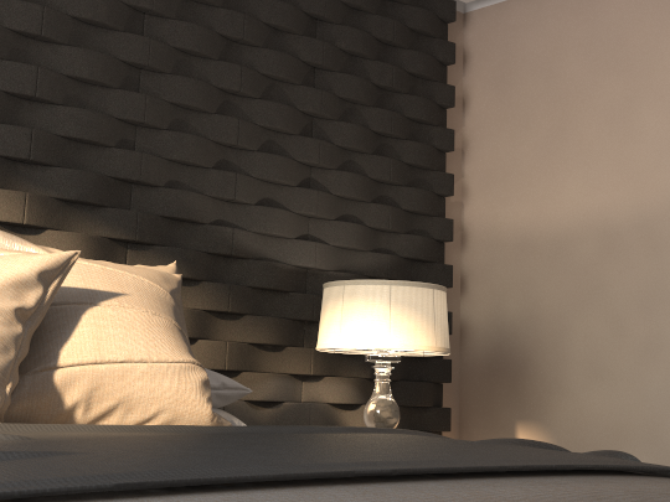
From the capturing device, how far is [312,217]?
13.8 feet

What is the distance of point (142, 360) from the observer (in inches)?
91.2

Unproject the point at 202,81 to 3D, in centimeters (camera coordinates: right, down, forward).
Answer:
(-47, -60, 385)

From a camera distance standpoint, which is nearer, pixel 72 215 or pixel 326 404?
pixel 72 215

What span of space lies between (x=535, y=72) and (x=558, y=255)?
2.68ft

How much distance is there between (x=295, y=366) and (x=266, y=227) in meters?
0.52

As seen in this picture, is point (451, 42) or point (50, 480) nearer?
point (50, 480)

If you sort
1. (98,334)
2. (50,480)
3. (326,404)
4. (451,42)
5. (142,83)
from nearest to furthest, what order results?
(50,480) → (98,334) → (142,83) → (326,404) → (451,42)

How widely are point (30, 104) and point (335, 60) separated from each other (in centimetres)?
135

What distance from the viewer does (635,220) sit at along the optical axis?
4.23 meters

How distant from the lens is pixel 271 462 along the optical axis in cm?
149

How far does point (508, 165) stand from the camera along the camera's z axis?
4.72 metres

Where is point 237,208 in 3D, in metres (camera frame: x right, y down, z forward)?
(-0.35, -0.15, 3.93)

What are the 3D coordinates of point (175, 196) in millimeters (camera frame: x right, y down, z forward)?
(-540, -186, 3702)

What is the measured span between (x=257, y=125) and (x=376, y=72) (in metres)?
0.70

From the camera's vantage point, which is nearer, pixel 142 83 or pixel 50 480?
pixel 50 480

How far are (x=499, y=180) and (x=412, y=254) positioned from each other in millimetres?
565

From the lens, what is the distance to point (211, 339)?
12.5 feet

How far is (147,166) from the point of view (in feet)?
11.9

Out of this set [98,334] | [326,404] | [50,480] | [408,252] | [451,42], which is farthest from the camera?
[451,42]

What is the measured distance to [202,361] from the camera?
3.75 metres

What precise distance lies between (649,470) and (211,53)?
234 centimetres

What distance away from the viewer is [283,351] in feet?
13.2
